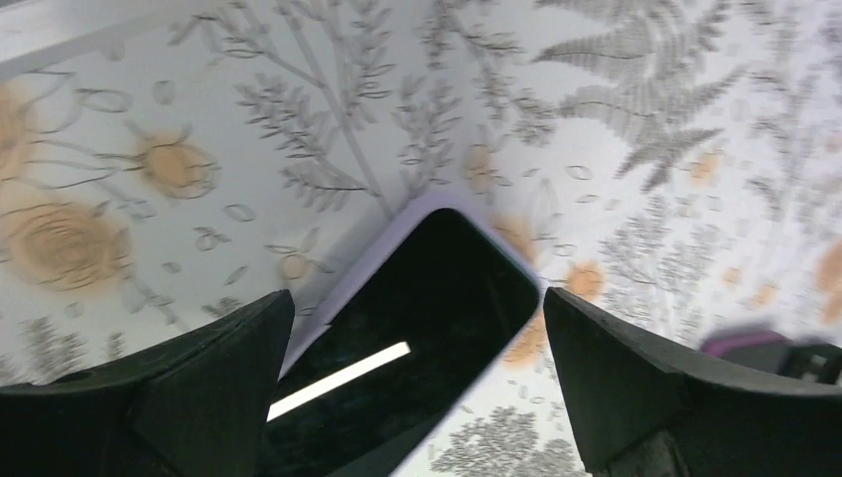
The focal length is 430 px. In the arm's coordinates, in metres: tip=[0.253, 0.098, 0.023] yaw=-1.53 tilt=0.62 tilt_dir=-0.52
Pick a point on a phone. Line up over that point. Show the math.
Phone: at (440, 308)
Where the gripper would land: (410, 288)
Error right in the picture ≈ 0.012 m
Error up in the picture ≈ -0.010 m
Picture right, in the arm's axes = (cos(yaw), sin(yaw)) = (cos(-1.53), sin(-1.53)) = (0.041, -0.999)
Picture up, in the arm's axes = (-sin(yaw), cos(yaw)) = (0.999, 0.041)
Move = error right × picture right + error up × picture up = 0.012 × (0.041, -0.999) + (-0.010) × (0.999, 0.041) = (-0.009, -0.012) m
Target = tip + move = (0.253, 0.098) + (-0.009, -0.012) = (0.244, 0.086) m
Length of the move = √((-0.009)² + (-0.012)²) = 0.015 m
Already lined up (within 0.02 m)? 0.015 < 0.02, so yes
